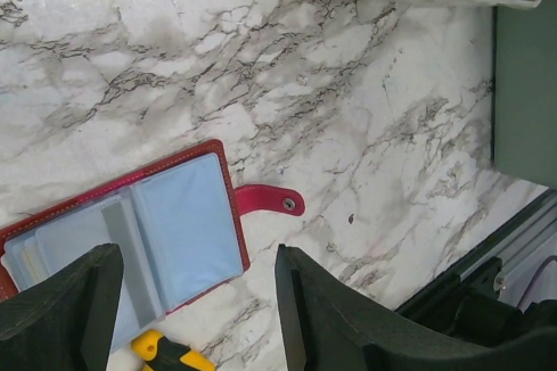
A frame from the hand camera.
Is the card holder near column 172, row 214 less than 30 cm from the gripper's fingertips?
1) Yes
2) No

1)

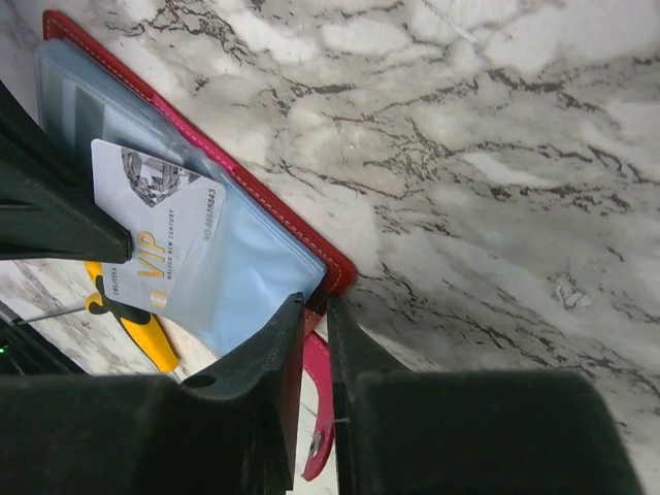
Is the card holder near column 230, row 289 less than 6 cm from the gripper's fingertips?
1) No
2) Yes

2)

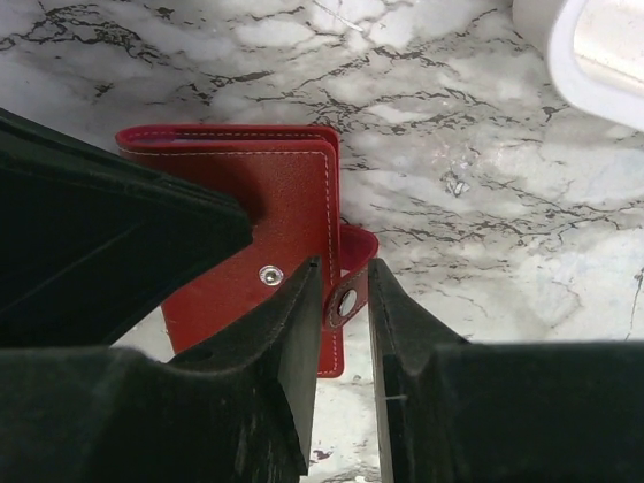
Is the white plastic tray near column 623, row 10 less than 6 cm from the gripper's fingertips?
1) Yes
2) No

2)

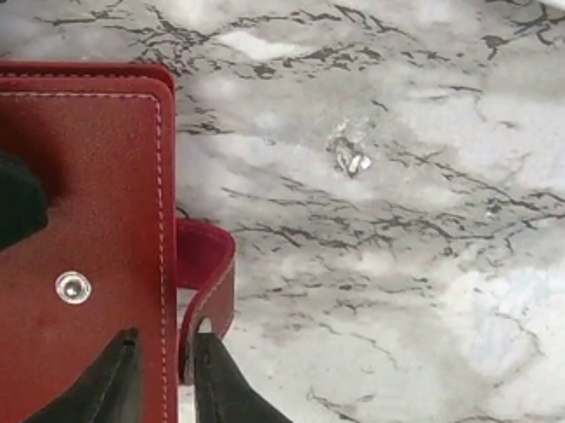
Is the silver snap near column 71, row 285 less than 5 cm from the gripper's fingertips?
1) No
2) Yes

2)

